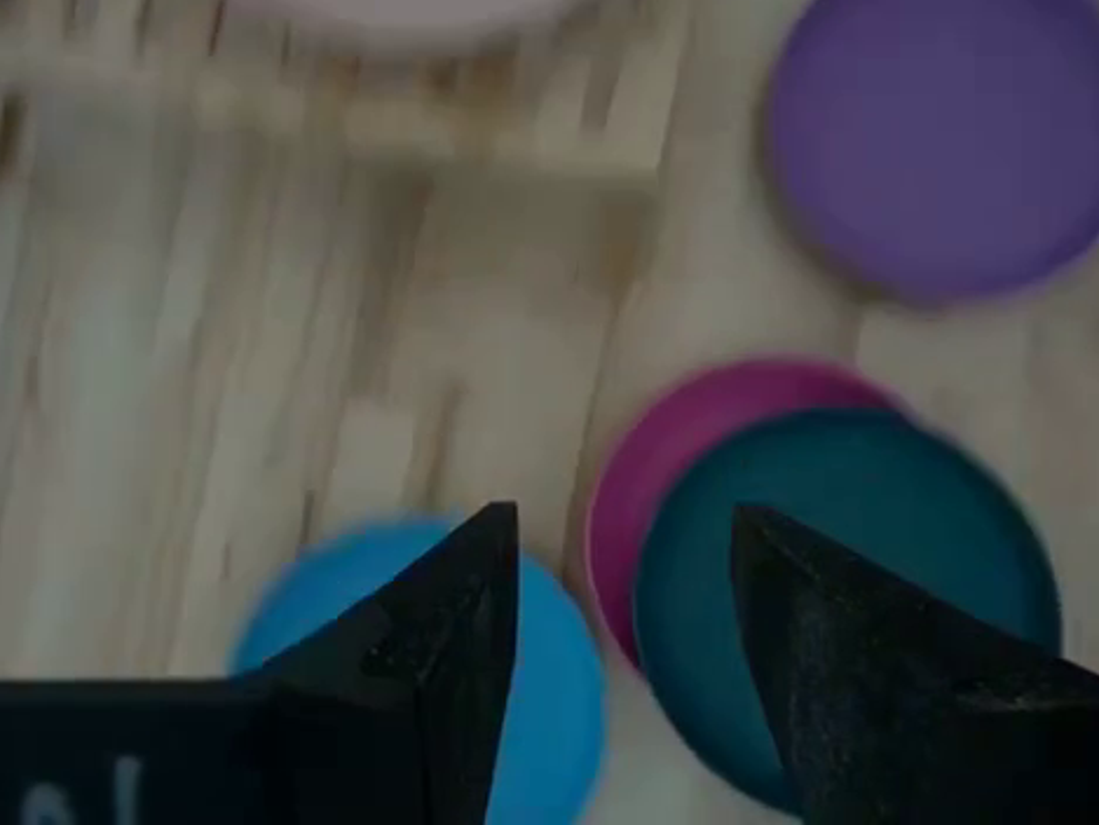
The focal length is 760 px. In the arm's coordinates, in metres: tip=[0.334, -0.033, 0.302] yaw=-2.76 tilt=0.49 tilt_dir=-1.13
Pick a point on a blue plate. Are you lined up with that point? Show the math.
Blue plate: at (840, 465)
Going straight down, the gripper lands at: (607, 527)
Gap right in the picture ≈ 0.121 m
Gap up in the picture ≈ 0.031 m
Picture right, in the arm's axes = (cos(yaw), sin(yaw)) = (cos(-2.76), sin(-2.76)) = (-0.928, -0.372)
Picture up, in the arm's axes = (-sin(yaw), cos(yaw)) = (0.372, -0.928)
Move = gap right × picture right + gap up × picture up = 0.121 × (-0.928, -0.372) + 0.031 × (0.372, -0.928) = (-0.101, -0.074) m
Goal = tip + move = (0.334, -0.033) + (-0.101, -0.074) = (0.233, -0.107) m
Length of the move = √((-0.101)² + (-0.074)²) = 0.125 m
Lined up (within 0.02 m)? 0.125 ≥ 0.02, so no
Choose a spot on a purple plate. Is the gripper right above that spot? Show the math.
Purple plate: at (954, 113)
Going straight down, the gripper lands at: (607, 527)
Gap right in the picture ≈ 0.195 m
Gap up in the picture ≈ 0.226 m
Picture right, in the arm's axes = (cos(yaw), sin(yaw)) = (cos(-2.76), sin(-2.76)) = (-0.928, -0.372)
Picture up, in the arm's axes = (-sin(yaw), cos(yaw)) = (0.372, -0.928)
Move = gap right × picture right + gap up × picture up = 0.195 × (-0.928, -0.372) + 0.226 × (0.372, -0.928) = (-0.097, -0.282) m
Goal = tip + move = (0.334, -0.033) + (-0.097, -0.282) = (0.237, -0.315) m
Length of the move = √((-0.097)² + (-0.282)²) = 0.298 m
Lined up (within 0.02 m)? 0.298 ≥ 0.02, so no
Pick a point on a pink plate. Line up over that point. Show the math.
Pink plate: at (727, 399)
Going straight down, the gripper lands at: (607, 527)
Gap right in the picture ≈ 0.066 m
Gap up in the picture ≈ 0.067 m
Picture right, in the arm's axes = (cos(yaw), sin(yaw)) = (cos(-2.76), sin(-2.76)) = (-0.928, -0.372)
Picture up, in the arm's axes = (-sin(yaw), cos(yaw)) = (0.372, -0.928)
Move = gap right × picture right + gap up × picture up = 0.066 × (-0.928, -0.372) + 0.067 × (0.372, -0.928) = (-0.036, -0.087) m
Goal = tip + move = (0.334, -0.033) + (-0.036, -0.087) = (0.298, -0.120) m
Length of the move = √((-0.036)² + (-0.087)²) = 0.094 m
Lined up already (within 0.02 m)? 0.094 ≥ 0.02, so no
